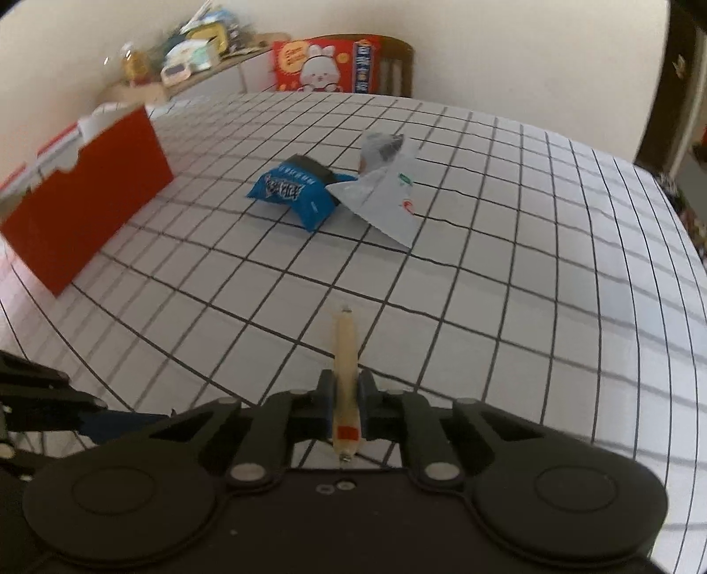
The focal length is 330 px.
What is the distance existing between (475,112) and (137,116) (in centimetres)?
43.5

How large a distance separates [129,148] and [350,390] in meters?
0.334

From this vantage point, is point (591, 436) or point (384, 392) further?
point (591, 436)

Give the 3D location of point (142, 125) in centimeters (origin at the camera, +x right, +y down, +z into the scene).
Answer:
(-22.2, -19.0, 26.5)

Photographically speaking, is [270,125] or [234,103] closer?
[270,125]

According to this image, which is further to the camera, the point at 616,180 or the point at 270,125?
the point at 270,125

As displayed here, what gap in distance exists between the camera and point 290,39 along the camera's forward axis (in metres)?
0.881

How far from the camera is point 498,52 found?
69.5 cm

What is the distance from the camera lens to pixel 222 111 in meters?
0.474

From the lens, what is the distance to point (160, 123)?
0.503 meters

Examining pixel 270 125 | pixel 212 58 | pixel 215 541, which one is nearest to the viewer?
pixel 215 541

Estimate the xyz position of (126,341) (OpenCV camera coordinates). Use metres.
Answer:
(-0.166, 0.029, 0.203)

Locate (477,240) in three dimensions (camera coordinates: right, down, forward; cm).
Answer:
(9.8, -4.7, 23.6)

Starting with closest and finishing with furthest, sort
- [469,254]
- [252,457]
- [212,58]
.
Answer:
[252,457]
[469,254]
[212,58]

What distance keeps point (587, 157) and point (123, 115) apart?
1.832 ft

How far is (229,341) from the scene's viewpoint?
198 mm

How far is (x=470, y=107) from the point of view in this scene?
88.2 cm

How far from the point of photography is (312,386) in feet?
0.580

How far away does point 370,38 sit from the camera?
30.57 inches

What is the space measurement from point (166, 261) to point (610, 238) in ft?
1.306

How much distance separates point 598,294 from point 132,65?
1012 mm

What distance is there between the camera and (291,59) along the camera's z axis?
0.821 meters

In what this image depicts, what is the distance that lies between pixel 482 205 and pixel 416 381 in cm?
17.4
